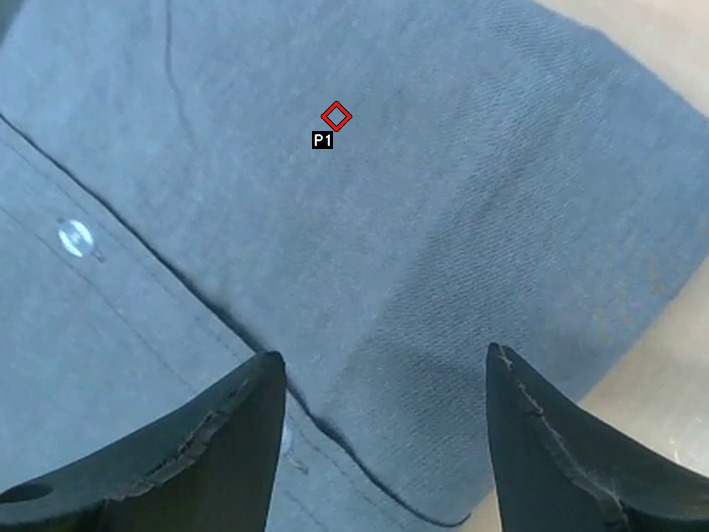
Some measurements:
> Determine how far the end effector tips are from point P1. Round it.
~8 cm
